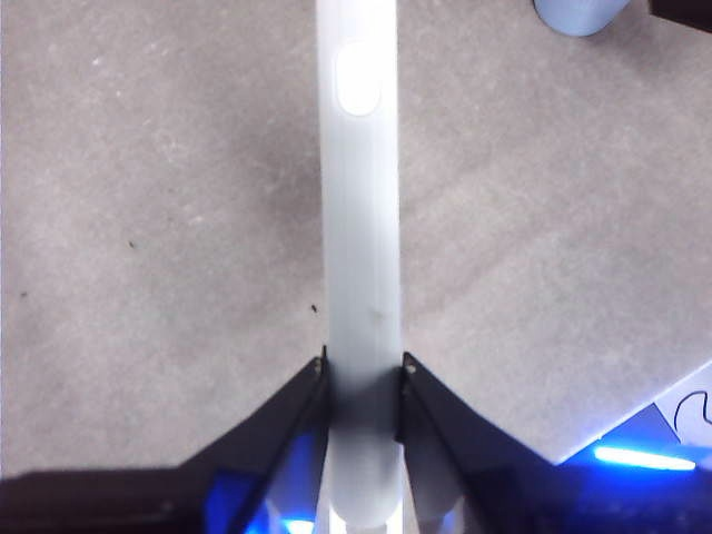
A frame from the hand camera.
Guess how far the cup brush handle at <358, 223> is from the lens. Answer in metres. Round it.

0.11 m

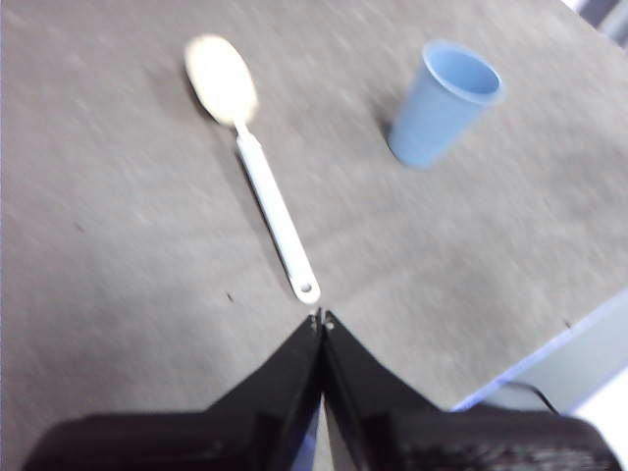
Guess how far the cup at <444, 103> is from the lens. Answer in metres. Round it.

0.43 m

